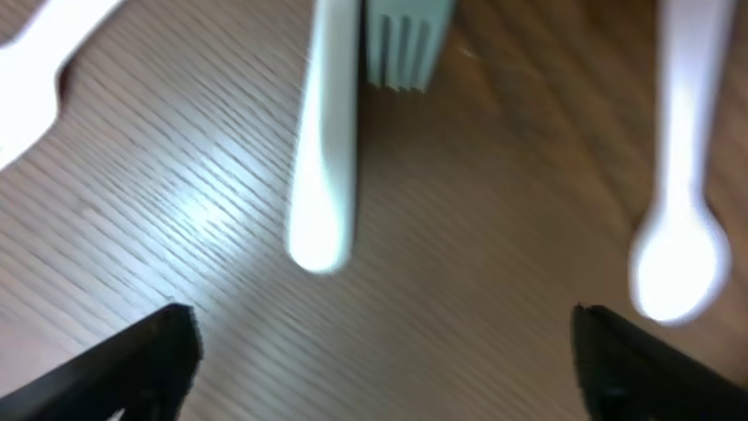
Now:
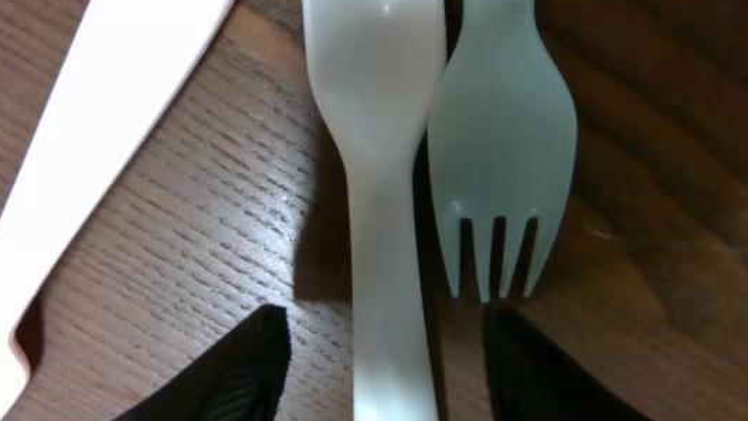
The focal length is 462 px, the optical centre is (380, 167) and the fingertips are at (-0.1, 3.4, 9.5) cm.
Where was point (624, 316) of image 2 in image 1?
[474, 111]
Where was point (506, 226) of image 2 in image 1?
[410, 24]
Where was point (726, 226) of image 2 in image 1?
[539, 58]
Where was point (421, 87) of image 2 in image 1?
out of view
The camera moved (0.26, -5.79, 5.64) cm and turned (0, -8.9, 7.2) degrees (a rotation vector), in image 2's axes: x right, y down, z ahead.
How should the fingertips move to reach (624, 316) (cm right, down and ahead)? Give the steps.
In image 1: (474, 111)
Lens distortion: small
With the camera's turn undone = (474, 111) rotated by (0, 8.9, -7.2) degrees = (543, 92)
Parallax in y = 92 − 316 = -224 px
Pixels from centre = 92 − 167 = -75 px
Depth = (focal length × move down − pixels from centre × move ahead) ÷ parallax = (462 × (-5.79) − (-75) × 5.64) ÷ (-224) = (-2674.98 − (-423)) ÷ (-224) = -2251.98 ÷ (-224) = 10.1 cm
Right of the camera = (x − centre x) × depth ÷ focal length = (624 − 380) × 10.1 ÷ 462 = 5.3 cm
Down from the camera = (y − centre y) × depth ÷ focal length = (316 − 167) × 10.1 ÷ 462 = 3.3 cm
From the fingertips = (right, down, depth) − fingertips = (5.3, 3.3, 10.1) − (-0.1, 3.4, 9.5) = (5.4, -0.1, 0.6) cm
Would closing now pinch that exact spot? no
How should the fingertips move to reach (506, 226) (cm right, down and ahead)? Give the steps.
In image 1: (410, 24)
Lens distortion: small
With the camera's turn undone = (410, 24) rotated by (0, 8.9, -7.2) degrees = (464, 14)
Parallax in y = 14 − 226 = -212 px
Pixels from centre = 14 − 167 = -153 px
Depth = (focal length × move down − pixels from centre × move ahead) ÷ parallax = (462 × (-5.79) − (-153) × 5.64) ÷ (-212) = (-2674.98 − (-862.92)) ÷ (-212) = -1812.06 ÷ (-212) = 8.5 cm
Right of the camera = (x − centre x) × depth ÷ focal length = (506 − 380) × 8.5 ÷ 462 = 2.3 cm
Down from the camera = (y − centre y) × depth ÷ focal length = (226 − 167) × 8.5 ÷ 462 = 1.1 cm
From the fingertips = (right, down, depth) − fingertips = (2.3, 1.1, 8.5) − (-0.1, 3.4, 9.5) = (2.4, -2.3, -1.0) cm
Would closing now pinch that exact spot? no
